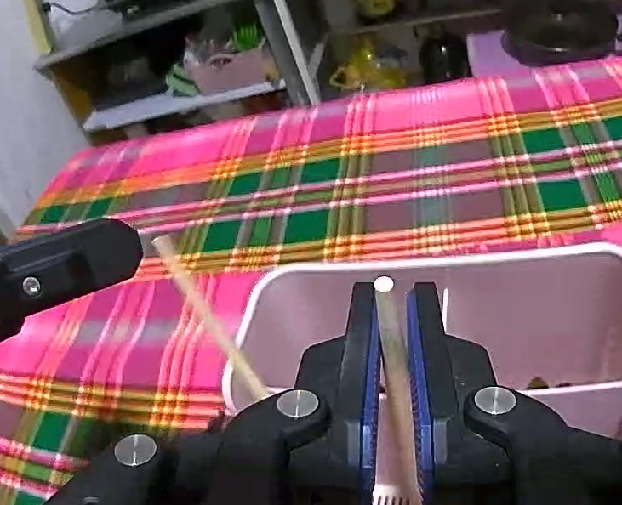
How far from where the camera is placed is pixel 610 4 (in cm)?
113.6

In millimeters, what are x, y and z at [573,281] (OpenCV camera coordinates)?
(98, 14, 181)

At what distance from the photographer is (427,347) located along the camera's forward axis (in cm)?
9.7

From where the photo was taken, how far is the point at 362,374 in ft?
0.298

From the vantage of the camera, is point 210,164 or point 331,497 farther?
point 210,164

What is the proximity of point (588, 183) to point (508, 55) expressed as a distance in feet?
3.310

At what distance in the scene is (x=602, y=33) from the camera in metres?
1.047

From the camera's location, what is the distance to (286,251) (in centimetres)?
42.7

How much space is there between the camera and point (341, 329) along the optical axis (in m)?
0.234

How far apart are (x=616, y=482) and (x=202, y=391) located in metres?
0.327

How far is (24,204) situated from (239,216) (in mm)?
1164

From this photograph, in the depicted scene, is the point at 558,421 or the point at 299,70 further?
the point at 299,70

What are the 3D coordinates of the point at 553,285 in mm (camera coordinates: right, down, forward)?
(91, 15, 185)

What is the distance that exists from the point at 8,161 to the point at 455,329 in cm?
141.6

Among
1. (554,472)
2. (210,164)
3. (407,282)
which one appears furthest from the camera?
(210,164)

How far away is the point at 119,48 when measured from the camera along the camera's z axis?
1.430m

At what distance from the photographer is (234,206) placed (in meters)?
0.492

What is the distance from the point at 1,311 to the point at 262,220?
1.181 ft

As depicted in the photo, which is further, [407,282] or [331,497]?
[407,282]

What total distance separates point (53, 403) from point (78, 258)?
0.327m

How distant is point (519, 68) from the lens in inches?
45.91

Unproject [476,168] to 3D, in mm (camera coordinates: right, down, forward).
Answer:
(140, -69, 423)

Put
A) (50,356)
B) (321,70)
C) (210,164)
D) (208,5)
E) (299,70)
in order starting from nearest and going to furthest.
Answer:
(50,356)
(210,164)
(208,5)
(299,70)
(321,70)
